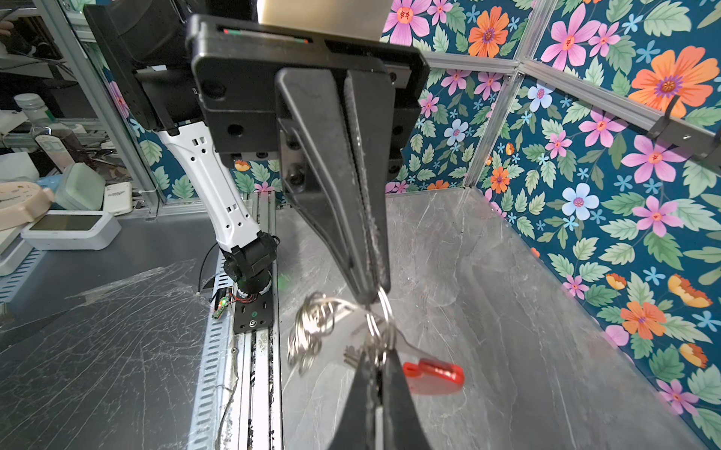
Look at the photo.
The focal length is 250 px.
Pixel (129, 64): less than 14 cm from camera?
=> Nope
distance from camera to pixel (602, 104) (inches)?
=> 22.2 in
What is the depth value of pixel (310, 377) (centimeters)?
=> 45.2 cm
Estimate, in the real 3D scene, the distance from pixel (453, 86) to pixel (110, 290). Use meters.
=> 0.944 m
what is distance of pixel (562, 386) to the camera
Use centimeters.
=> 49.8 cm
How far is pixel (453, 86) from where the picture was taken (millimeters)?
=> 754 mm
